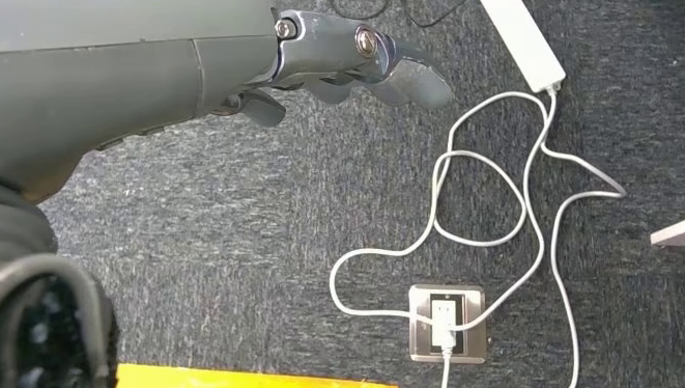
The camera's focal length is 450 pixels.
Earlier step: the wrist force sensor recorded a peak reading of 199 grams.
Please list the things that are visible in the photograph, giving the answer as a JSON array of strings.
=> ["grey robotic hand", "white cables", "white elongated box", "metal-framed floor socket", "white plug", "dark grey carpet", "orange-yellow strip"]
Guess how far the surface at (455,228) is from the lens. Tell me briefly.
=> Roughly 780 millimetres.
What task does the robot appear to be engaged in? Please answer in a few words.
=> Possibly handling or unplugging power cables.
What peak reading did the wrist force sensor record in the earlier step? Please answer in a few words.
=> 199 grams.
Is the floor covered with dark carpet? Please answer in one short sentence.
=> Yes, the floor is covered with dark grey carpet.
